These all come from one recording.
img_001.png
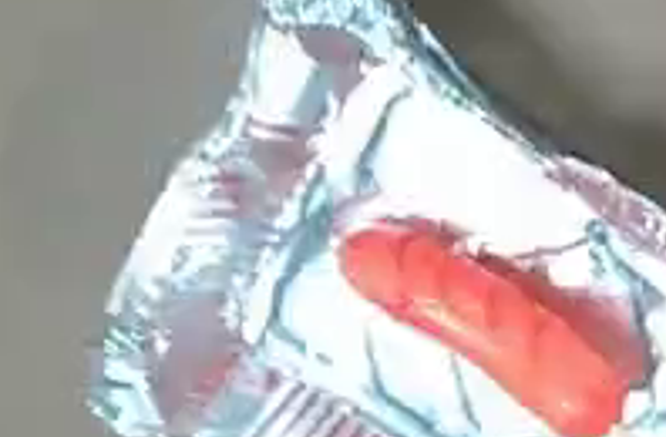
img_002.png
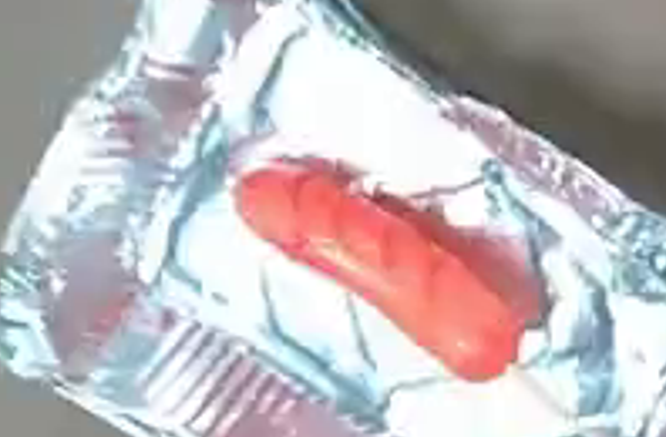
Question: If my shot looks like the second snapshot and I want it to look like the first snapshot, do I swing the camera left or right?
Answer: Left

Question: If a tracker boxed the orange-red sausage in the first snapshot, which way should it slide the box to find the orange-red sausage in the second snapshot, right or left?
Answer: Left

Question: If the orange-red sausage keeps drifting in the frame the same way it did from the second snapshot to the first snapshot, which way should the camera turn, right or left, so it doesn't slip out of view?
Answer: Right

